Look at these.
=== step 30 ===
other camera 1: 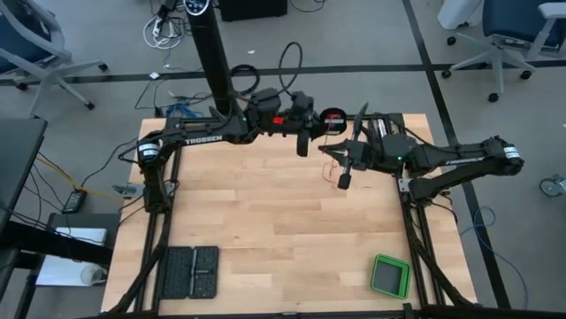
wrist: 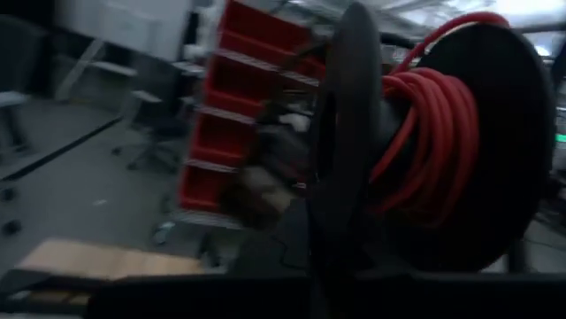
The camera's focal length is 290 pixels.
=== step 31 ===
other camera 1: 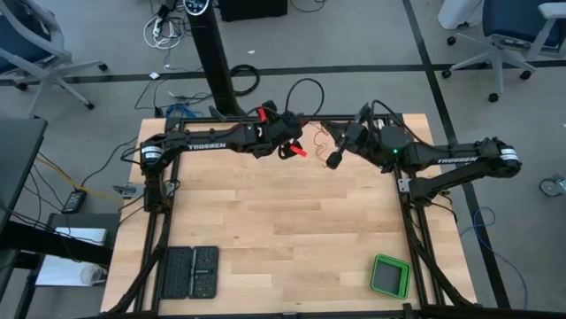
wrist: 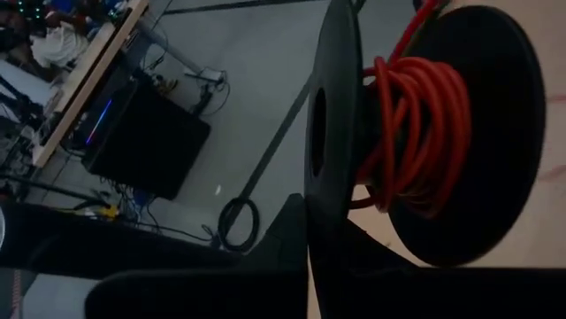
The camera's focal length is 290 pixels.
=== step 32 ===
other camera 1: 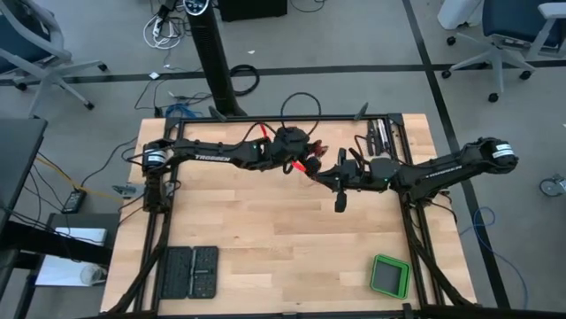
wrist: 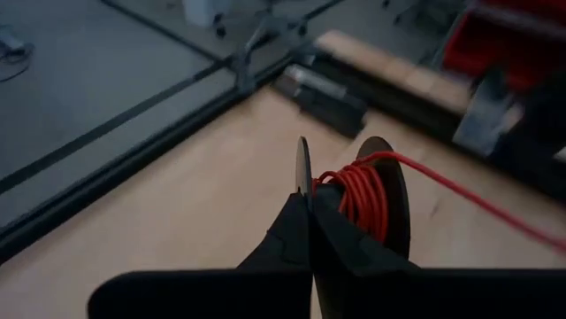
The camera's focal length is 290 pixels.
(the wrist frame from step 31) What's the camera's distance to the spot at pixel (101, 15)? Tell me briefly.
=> About 2.04 meters from the camera.
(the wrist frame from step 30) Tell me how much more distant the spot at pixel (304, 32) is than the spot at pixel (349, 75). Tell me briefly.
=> Estimated 1.68 meters.
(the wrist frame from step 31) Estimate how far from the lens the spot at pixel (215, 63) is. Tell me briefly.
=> 2.49 meters or so.
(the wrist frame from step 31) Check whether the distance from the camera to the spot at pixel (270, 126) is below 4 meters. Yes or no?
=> yes
